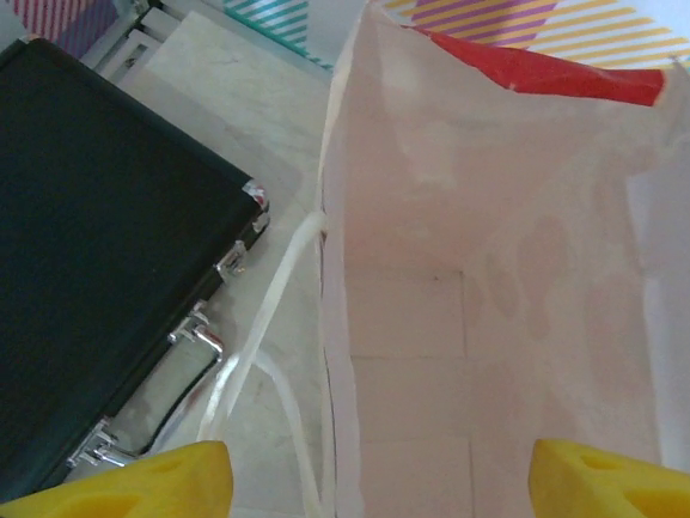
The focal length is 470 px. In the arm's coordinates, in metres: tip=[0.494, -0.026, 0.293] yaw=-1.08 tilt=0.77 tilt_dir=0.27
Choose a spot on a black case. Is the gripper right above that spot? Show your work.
Black case: pixel (97, 217)
Going straight down, the gripper lands at: (303, 441)
Gap right in the picture ≈ -0.138 m
Gap up in the picture ≈ 0.137 m
Picture right, in the arm's axes = (cos(yaw), sin(yaw)) = (cos(-1.08), sin(-1.08)) = (0.471, -0.882)
Picture up, in the arm's axes = (-sin(yaw), cos(yaw)) = (0.882, 0.471)
Move = gap right · picture right + gap up · picture up = -0.138 · (0.471, -0.882) + 0.137 · (0.882, 0.471) = (0.056, 0.186) m
Goal = tip + move = (0.494, -0.026) + (0.056, 0.186) = (0.550, 0.160) m
Distance to move = √(0.056² + 0.186²) = 0.194 m
Lined up (within 0.02 m)? 0.194 ≥ 0.02, so no
